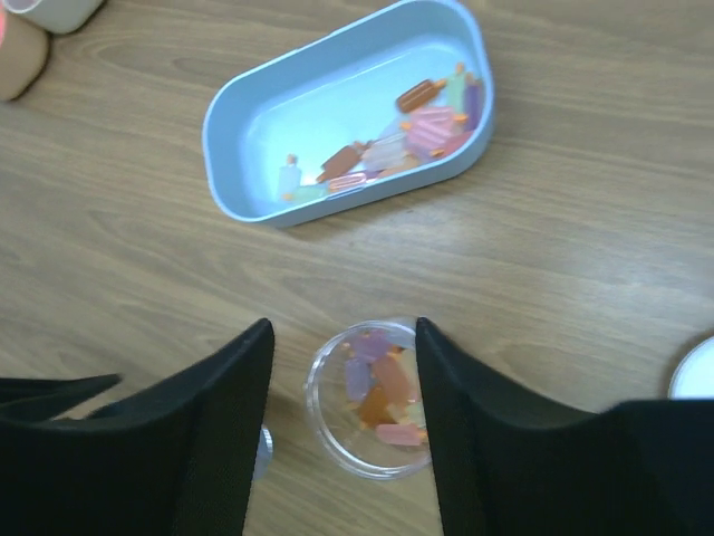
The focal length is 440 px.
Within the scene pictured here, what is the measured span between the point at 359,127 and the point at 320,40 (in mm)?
59

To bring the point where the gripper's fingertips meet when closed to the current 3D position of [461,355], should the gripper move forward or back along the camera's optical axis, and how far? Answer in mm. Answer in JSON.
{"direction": "back", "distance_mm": 41}

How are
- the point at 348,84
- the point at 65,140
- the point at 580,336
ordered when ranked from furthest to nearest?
the point at 65,140 > the point at 348,84 > the point at 580,336

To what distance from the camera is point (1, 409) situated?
0.700 feet

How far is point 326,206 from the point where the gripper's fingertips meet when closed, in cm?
14.5

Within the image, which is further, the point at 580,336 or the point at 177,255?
the point at 177,255

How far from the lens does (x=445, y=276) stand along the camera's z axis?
0.28 m

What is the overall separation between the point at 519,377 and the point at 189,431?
226 mm

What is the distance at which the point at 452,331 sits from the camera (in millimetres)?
278

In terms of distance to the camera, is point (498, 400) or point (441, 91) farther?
point (441, 91)

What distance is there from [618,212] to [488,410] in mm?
221

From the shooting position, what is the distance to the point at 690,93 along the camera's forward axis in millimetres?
237

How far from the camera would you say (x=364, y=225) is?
303 millimetres

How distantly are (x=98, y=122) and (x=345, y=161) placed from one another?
0.26 m

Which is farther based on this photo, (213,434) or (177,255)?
(177,255)

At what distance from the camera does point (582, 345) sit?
0.25 metres

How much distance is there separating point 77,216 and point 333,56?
0.952 ft

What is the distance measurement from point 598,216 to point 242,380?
0.740ft

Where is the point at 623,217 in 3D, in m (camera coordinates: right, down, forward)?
(0.149, -0.030, 0.246)

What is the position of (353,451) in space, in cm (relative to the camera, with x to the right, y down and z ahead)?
(-0.5, 12.4, 29.9)

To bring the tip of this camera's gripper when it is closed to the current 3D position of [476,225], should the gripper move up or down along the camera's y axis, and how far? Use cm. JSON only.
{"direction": "up", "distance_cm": 4.8}

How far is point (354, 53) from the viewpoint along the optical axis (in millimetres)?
288

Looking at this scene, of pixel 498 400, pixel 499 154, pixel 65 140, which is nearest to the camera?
pixel 498 400

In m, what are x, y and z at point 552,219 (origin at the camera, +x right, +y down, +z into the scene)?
(0.115, -0.030, 0.260)

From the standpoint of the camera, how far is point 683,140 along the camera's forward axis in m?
0.24

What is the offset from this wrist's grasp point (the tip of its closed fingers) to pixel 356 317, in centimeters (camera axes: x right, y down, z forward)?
(0.4, 1.3, 15.3)

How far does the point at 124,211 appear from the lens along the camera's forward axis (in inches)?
15.19
